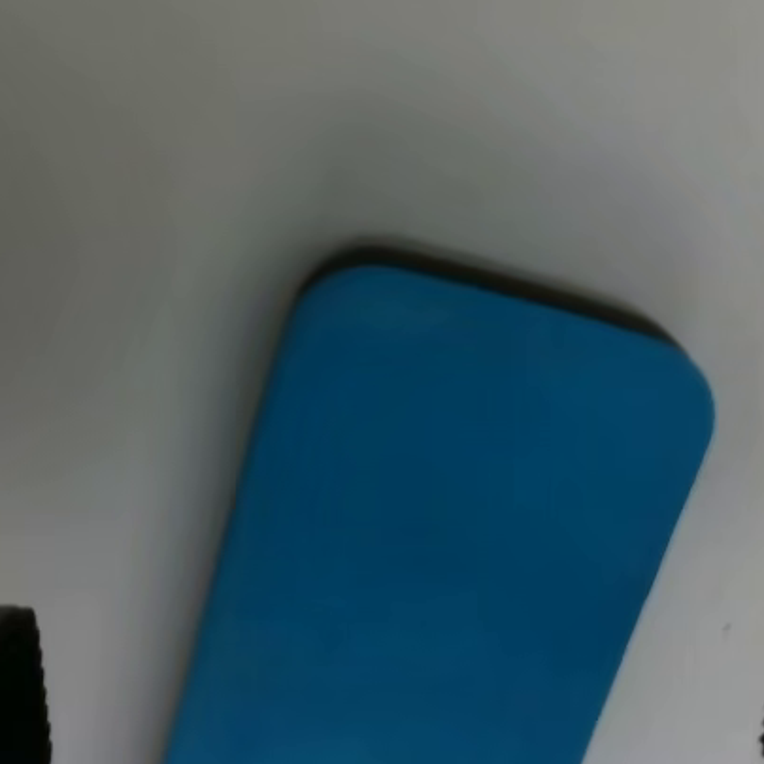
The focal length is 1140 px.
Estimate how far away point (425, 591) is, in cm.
13.8
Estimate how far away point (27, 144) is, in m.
0.136
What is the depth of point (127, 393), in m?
0.146
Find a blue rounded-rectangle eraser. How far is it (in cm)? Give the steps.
Pixel: (476, 453)
Edge pixels: (232, 517), (632, 627)
Apparent span = √((632 - 232)² + (627 - 517)²) = 415 px
Actual span ≈ 5.0 cm
Depth = focal length × actual span / apparent span = 1140 × 5.0 / 415 = 13.7 cm
